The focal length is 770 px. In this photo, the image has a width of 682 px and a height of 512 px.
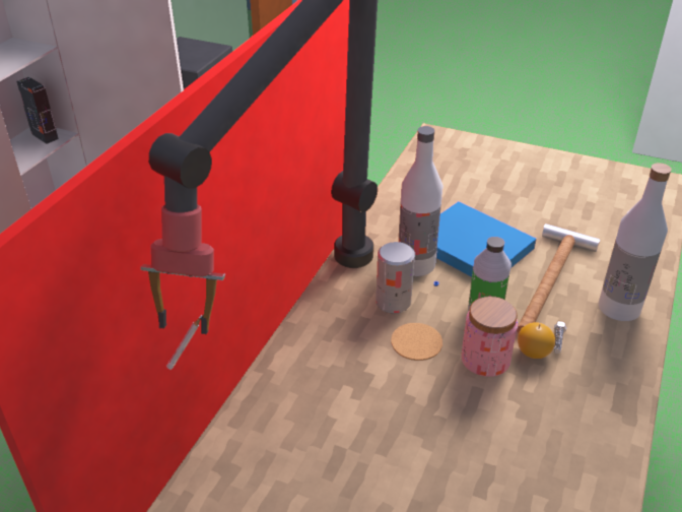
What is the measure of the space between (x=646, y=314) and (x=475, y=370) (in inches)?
14.43

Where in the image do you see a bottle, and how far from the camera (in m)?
(421, 204), 1.406 m

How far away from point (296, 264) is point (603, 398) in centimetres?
81.1

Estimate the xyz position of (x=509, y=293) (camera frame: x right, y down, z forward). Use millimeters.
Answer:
(320, 70, 1472)

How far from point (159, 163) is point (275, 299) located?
74.8 centimetres

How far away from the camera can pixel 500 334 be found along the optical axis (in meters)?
1.245

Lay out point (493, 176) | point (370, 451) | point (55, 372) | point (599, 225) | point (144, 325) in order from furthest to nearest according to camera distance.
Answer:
point (493, 176)
point (599, 225)
point (144, 325)
point (370, 451)
point (55, 372)

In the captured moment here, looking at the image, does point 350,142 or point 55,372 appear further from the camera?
point 350,142

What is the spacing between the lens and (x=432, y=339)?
53.91 inches

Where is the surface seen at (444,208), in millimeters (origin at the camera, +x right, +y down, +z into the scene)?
(224, -103, 1689)

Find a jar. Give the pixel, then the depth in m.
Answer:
(489, 336), 1.245 m

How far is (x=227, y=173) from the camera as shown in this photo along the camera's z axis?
4.620ft

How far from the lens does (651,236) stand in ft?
4.247

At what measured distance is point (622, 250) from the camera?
4.379 feet

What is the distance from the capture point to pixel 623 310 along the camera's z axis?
4.584ft

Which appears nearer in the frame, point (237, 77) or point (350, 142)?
point (237, 77)

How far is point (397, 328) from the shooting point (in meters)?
1.391

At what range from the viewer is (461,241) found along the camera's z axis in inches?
61.10

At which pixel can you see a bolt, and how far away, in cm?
(559, 335), 136.3 cm

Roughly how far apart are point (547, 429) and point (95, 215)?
75.8 centimetres
